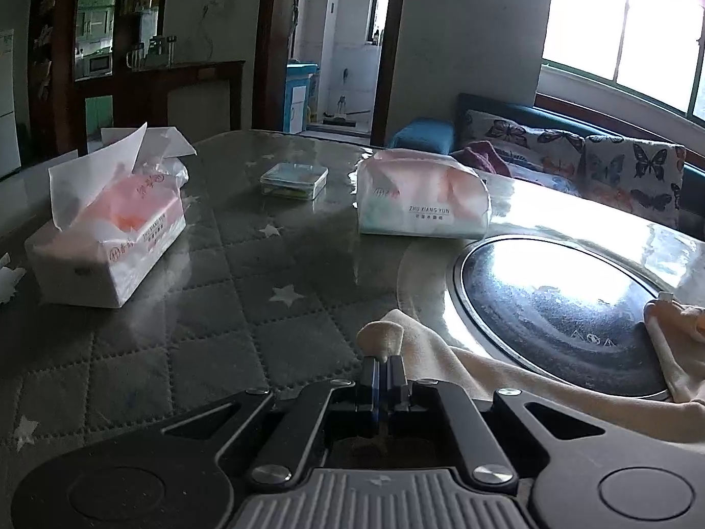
**Question:** In the camera image, which way should you move to go from the closed tissue pack @ (423, 195) toward the opened tissue pack @ (112, 241), left or right?
A) left
B) right
**Answer:** A

**Question:** Advising a photographer using on-camera flash on two matching objects: which risks being underexposed, the closed tissue pack @ (423, 195) or the opened tissue pack @ (112, 241)?
A) the closed tissue pack
B) the opened tissue pack
**Answer:** A

**Question:** Reading the image from left to right, which do you come to first, the opened tissue pack @ (112, 241) or the closed tissue pack @ (423, 195)?
A) the opened tissue pack
B) the closed tissue pack
**Answer:** A

